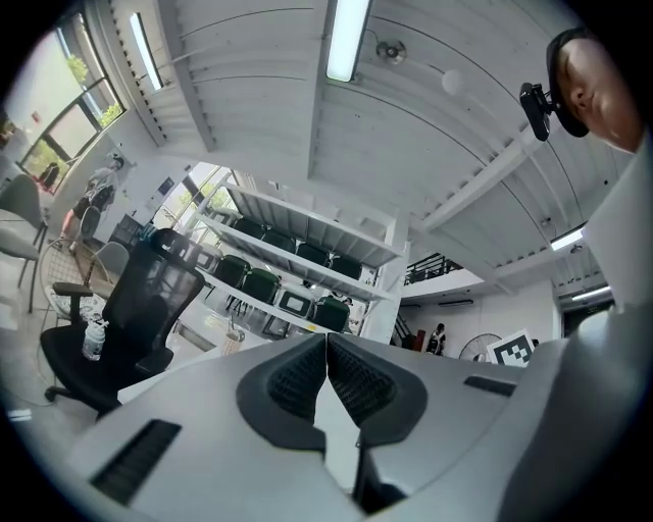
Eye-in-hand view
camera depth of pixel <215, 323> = 138.4 centimeters
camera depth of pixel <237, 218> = 139.3 centimeters
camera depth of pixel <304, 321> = 106.7 centimeters
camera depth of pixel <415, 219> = 228.9 centimeters
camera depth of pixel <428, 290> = 449.6 centimeters
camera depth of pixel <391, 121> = 124.2 centimeters
